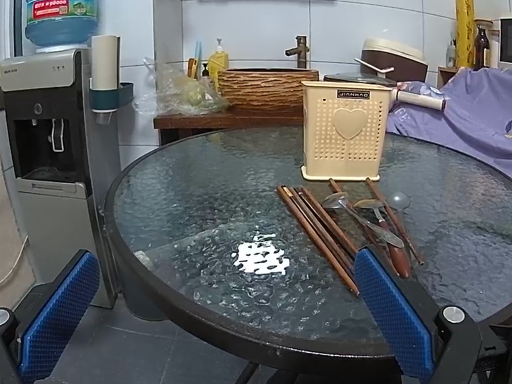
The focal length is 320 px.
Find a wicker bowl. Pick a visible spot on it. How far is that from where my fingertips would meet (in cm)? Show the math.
Where the fingertips would meet: at (227, 241), depth ≈ 13.1 cm
Wicker bowl: at (247, 88), depth ≈ 105.7 cm
Ahead = object depth − fingertip depth = 105.7 − 13.1 = 92.6 cm
Right of the fingertips ≈ 6.5 cm
Down from the fingertips ≈ -27.0 cm
Distance = √(ahead² + right² + down²) = √(92.6² + 6.5² + (-27.0)²) = 96.7 cm
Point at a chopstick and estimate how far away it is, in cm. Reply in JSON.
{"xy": [284, 194], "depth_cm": 44.8}
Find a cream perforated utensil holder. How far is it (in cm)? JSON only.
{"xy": [345, 116], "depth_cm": 46.8}
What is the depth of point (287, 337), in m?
0.210
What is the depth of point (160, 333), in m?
1.001
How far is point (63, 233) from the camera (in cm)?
98.6
